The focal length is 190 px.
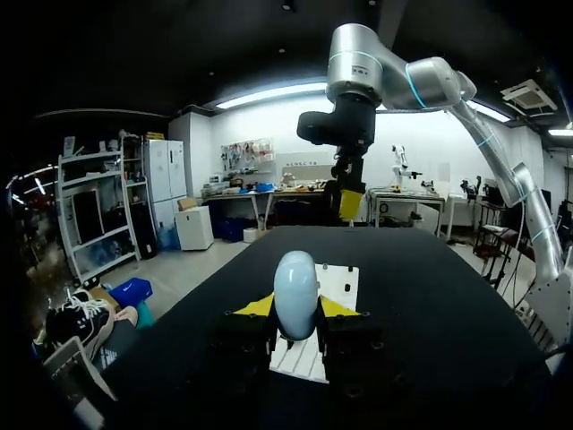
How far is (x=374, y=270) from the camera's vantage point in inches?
16.70

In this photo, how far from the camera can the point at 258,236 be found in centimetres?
278.6

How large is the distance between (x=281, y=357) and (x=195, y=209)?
271.8cm

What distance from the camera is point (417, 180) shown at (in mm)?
2430

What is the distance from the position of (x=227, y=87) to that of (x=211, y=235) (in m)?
2.701

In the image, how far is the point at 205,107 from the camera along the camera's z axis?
3.009 metres

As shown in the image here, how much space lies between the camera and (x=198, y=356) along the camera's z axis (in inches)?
7.67

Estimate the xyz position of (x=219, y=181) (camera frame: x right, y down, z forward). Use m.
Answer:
(-1.609, -0.890, 3.501)

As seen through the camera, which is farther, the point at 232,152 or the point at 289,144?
the point at 232,152

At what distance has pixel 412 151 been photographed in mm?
2572

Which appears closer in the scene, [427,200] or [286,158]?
[427,200]

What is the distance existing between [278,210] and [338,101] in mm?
2670

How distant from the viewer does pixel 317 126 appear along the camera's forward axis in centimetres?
23.3

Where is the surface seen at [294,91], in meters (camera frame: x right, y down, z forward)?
(-0.092, -2.195, 2.540)

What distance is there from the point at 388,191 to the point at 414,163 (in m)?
0.943

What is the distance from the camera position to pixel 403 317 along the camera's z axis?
0.848 ft

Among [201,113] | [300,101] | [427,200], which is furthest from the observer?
[201,113]

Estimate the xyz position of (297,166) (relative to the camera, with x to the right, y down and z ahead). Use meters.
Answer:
(-0.035, -1.023, 3.150)

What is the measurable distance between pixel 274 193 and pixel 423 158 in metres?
2.553

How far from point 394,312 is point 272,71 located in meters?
3.444

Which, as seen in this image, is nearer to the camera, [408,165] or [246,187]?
[408,165]

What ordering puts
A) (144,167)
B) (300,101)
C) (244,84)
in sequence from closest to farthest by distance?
(144,167)
(244,84)
(300,101)

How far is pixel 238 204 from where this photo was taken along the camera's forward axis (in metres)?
3.456
